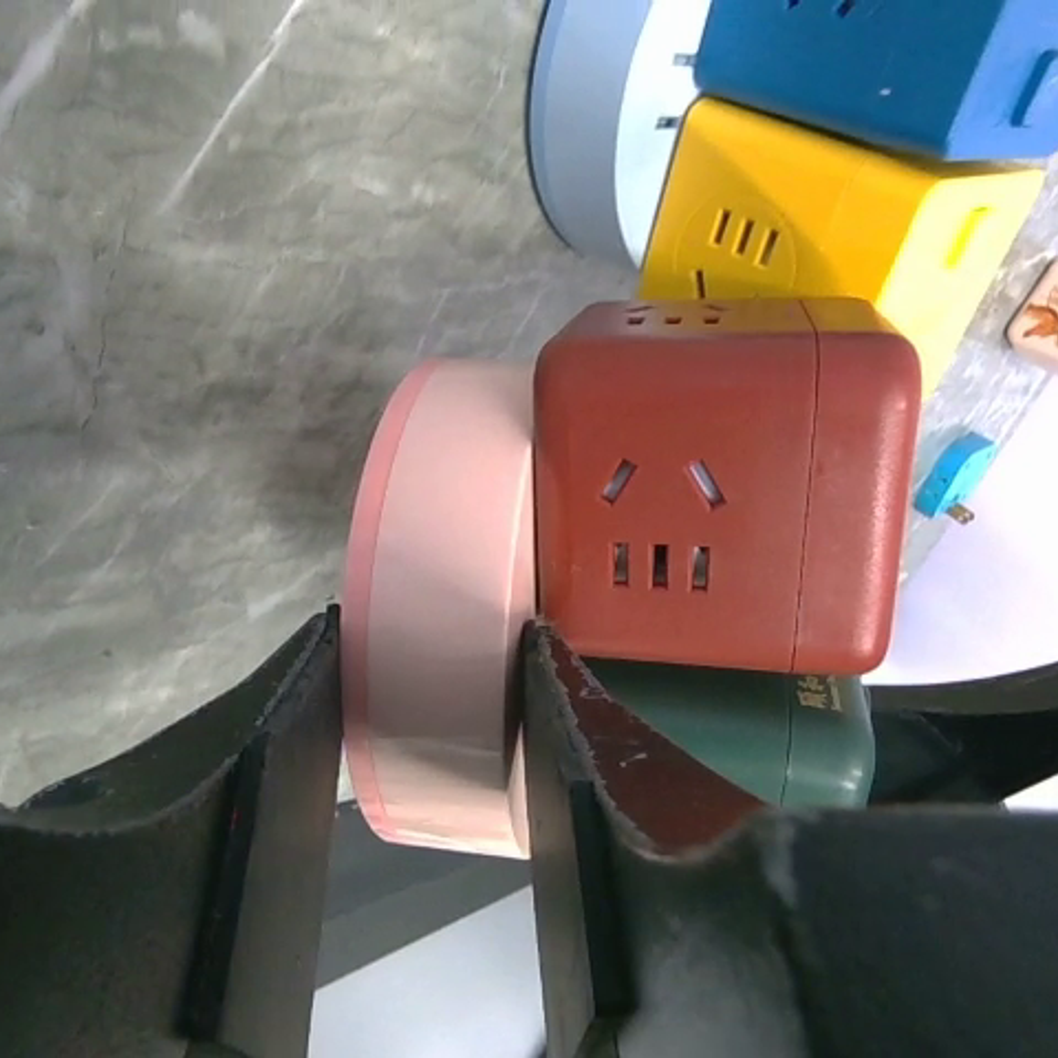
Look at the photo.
Prompt: will need to grip the pink disc located at (439, 578), how wide is it
In centimetres, please. Round it.
Response: Edge to edge, the pink disc located at (439, 578) spans 3 centimeters.

Prompt: Report the longest visible dimension of the pink disc located at (439, 578). In centimetres, please. Round it.
Response: At its longest, the pink disc located at (439, 578) measures roughly 9 centimeters.

